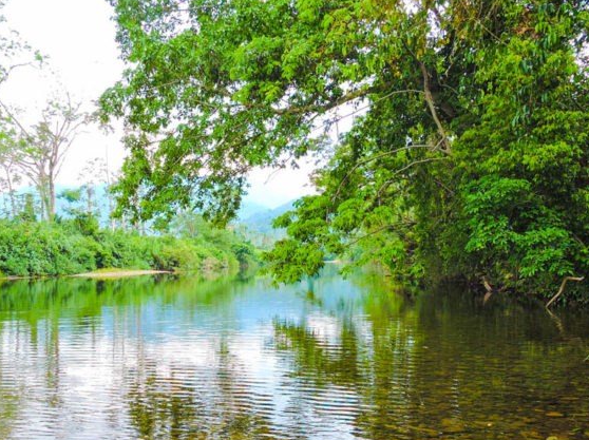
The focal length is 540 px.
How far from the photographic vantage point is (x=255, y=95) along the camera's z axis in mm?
13889

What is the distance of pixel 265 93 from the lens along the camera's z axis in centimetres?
1306

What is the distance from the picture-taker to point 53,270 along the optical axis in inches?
1593

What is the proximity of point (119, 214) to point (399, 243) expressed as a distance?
24.4 ft

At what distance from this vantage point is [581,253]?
13.3 meters

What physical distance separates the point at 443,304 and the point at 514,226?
5.69 meters

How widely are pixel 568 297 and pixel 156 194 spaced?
12570 mm

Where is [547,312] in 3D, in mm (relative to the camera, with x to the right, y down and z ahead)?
(7178, 2643, 15088)

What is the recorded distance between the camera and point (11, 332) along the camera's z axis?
38.7 ft

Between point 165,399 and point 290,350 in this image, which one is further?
point 290,350

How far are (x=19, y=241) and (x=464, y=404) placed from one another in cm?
3821

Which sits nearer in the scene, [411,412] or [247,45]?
[411,412]

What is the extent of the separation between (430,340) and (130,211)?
8.84 m

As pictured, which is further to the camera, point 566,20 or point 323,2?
point 323,2

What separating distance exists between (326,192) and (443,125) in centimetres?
450

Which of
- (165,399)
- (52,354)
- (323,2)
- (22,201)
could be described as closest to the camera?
(165,399)

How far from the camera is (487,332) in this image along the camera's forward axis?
11.4 m

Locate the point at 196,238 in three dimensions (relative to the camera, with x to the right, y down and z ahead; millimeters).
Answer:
(-13422, 2665, 74011)

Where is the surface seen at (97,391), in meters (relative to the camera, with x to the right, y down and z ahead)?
(-2.50, 2.18, 6.73)

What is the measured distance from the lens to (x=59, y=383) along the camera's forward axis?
7.15 metres

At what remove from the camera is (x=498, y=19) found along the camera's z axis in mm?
10746

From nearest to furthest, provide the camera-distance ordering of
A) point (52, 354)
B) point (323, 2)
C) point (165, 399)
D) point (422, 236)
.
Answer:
1. point (165, 399)
2. point (52, 354)
3. point (323, 2)
4. point (422, 236)

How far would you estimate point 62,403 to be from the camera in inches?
243
